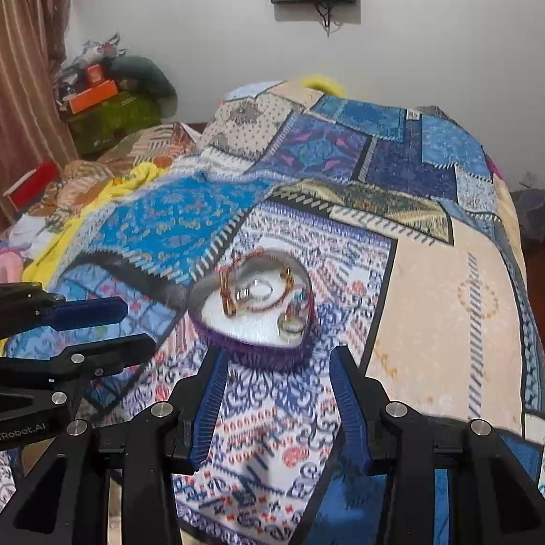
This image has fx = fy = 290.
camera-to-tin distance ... 19 centimetres
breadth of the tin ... 9 centimetres
